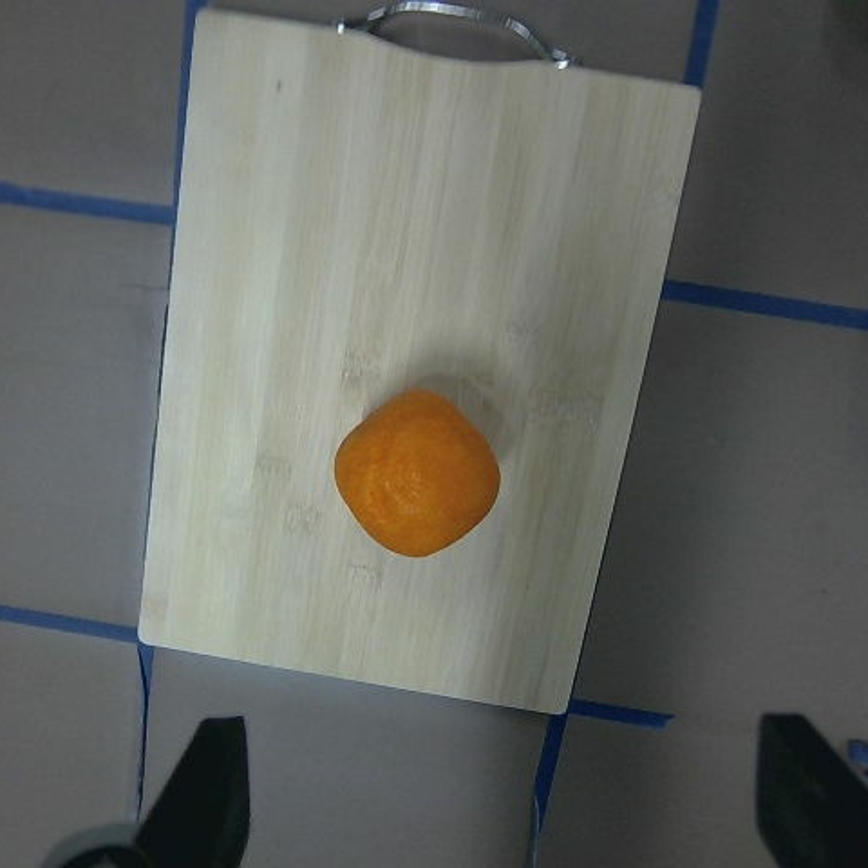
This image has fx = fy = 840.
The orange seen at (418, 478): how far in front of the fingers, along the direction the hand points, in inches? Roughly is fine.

approx. 8 in

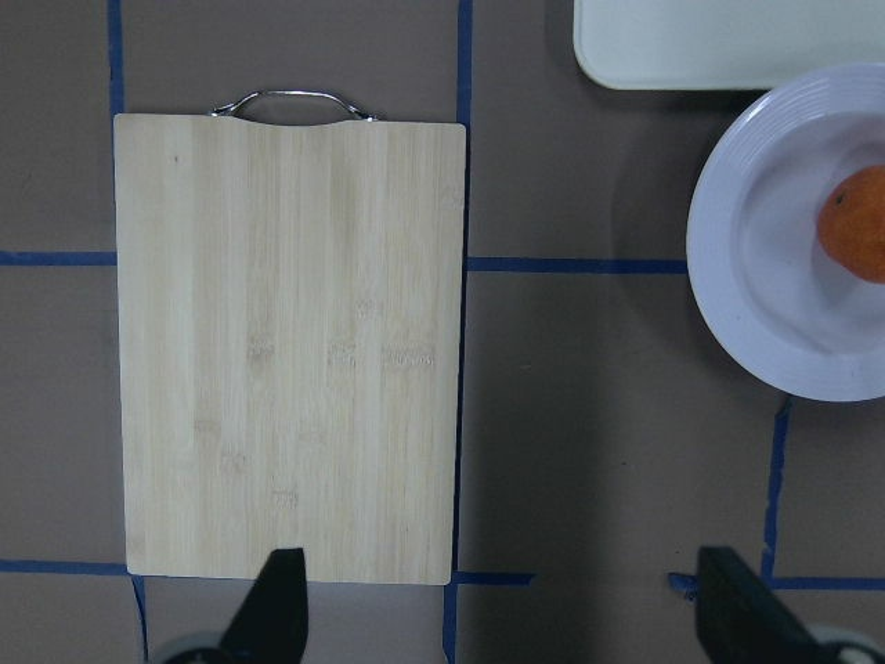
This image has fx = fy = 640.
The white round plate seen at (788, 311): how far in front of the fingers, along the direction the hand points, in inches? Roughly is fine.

approx. 12 in

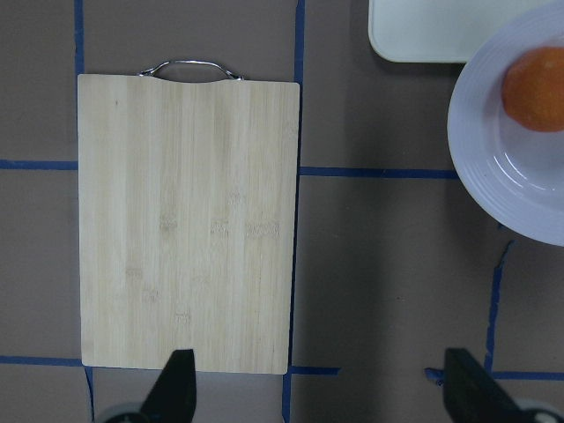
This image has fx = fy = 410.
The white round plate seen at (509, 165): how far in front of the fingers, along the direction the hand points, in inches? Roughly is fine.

approx. 11 in

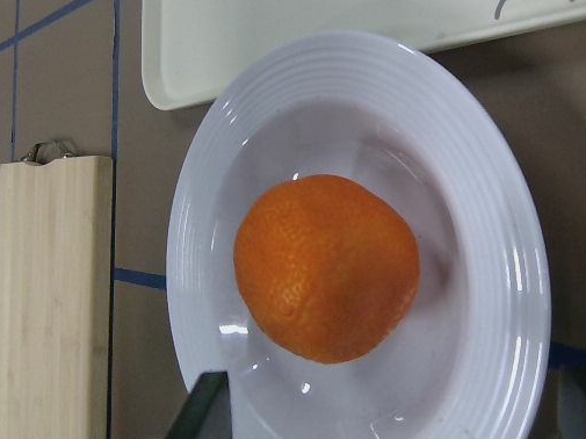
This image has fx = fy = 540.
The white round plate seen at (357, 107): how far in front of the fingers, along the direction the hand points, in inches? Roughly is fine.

approx. 3 in

